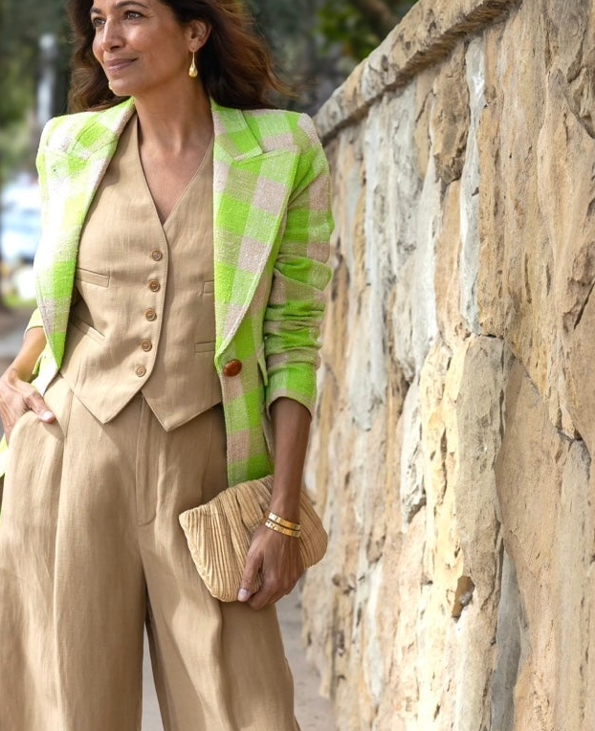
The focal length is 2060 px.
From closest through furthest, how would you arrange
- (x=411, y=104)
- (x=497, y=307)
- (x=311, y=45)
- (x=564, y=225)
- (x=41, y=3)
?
1. (x=564, y=225)
2. (x=497, y=307)
3. (x=411, y=104)
4. (x=311, y=45)
5. (x=41, y=3)

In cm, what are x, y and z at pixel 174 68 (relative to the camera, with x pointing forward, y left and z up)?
(347, 21, 50)

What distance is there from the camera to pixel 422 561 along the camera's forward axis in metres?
4.42

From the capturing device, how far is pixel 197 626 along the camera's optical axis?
3.37 metres

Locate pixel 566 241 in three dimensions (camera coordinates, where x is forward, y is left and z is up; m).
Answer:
(2.97, -0.39, 0.18)

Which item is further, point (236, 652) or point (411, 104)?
point (411, 104)

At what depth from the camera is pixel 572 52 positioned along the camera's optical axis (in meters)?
2.98

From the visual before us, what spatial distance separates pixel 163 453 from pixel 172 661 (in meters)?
0.35

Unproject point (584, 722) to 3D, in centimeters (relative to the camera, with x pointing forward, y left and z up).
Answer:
(279, -39, -48)

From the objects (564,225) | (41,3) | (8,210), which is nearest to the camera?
(564,225)

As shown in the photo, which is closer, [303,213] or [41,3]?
[303,213]

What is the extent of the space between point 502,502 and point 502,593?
0.16 m

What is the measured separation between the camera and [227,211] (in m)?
3.38

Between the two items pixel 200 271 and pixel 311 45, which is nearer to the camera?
pixel 200 271

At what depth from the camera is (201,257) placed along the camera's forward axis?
3.40 meters

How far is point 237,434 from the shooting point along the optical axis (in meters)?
3.43

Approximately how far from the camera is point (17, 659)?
3.46 metres

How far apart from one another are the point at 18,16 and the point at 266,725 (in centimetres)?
2032

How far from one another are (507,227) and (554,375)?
1.65ft

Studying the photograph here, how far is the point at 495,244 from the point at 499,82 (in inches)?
11.5

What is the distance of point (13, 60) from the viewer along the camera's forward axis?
26.2 m

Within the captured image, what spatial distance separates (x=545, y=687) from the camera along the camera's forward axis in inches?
122

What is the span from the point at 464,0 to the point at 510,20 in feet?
0.95
